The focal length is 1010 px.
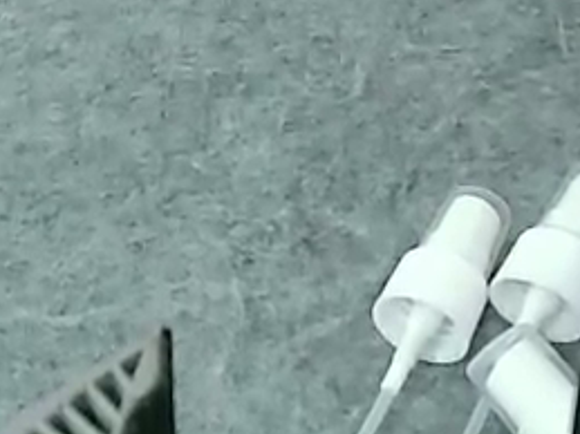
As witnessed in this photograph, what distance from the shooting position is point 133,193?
293mm

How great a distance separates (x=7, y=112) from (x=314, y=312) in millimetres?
132

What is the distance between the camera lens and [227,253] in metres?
0.273

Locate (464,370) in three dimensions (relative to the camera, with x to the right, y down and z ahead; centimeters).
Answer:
(4.1, 3.6, 24.0)

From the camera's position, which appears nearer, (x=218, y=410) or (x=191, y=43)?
(x=218, y=410)

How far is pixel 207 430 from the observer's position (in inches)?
9.38

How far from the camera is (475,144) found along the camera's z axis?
0.288 meters

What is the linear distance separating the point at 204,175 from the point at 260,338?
61 millimetres

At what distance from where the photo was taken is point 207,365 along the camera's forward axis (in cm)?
25.0

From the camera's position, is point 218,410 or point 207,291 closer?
point 218,410

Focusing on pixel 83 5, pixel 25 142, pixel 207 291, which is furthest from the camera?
pixel 83 5

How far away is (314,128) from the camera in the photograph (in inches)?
11.82

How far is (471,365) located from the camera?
0.756ft

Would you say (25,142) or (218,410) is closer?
(218,410)

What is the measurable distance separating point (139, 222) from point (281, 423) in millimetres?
78

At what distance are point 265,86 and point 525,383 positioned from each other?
0.454ft

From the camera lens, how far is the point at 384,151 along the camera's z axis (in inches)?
11.44

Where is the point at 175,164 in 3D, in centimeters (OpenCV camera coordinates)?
(-3.4, -1.6, 29.8)

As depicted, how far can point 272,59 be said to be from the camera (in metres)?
0.323

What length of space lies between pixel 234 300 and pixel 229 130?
0.210ft

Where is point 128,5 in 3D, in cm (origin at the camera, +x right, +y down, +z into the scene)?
(-5.7, -7.4, 35.2)

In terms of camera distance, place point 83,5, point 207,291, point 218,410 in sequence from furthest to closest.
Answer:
point 83,5
point 207,291
point 218,410

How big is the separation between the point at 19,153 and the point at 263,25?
0.296ft
